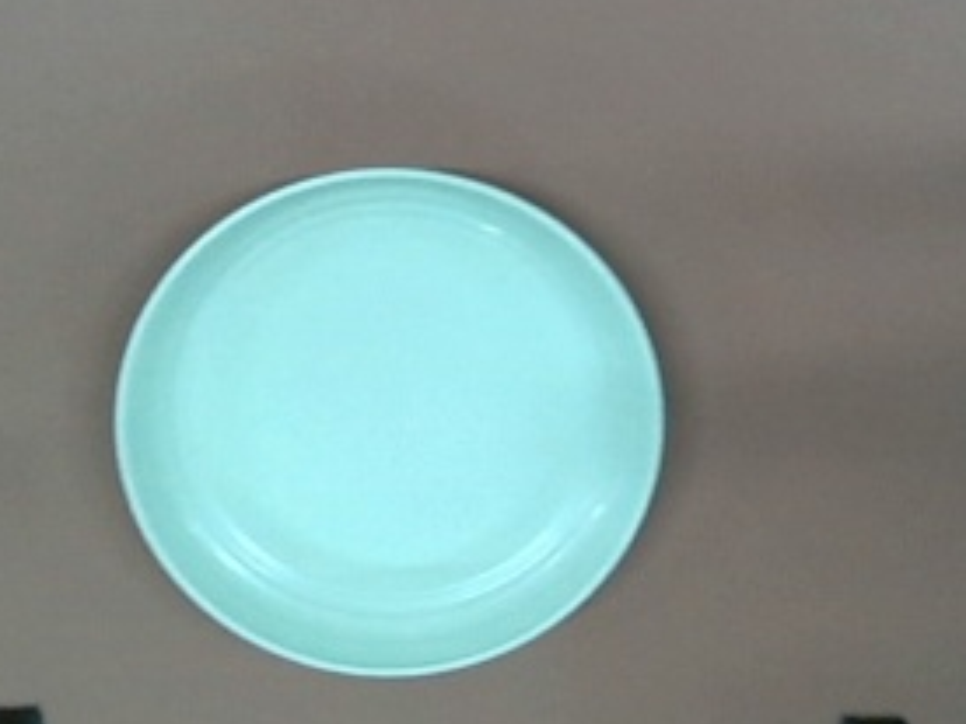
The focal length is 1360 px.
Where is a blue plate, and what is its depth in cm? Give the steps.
Location: (390, 421)
Endpoints: (117, 421), (663, 421)
Span in pixels = 663 - 117 = 546 px
Physical span: about 19.9 cm
Distance from the camera = focal length * physical span / span in pixels = 1360 * 19.9 / 546 = 49.6 cm
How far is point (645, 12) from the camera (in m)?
0.487
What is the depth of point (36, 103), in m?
0.483
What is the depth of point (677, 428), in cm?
52.6
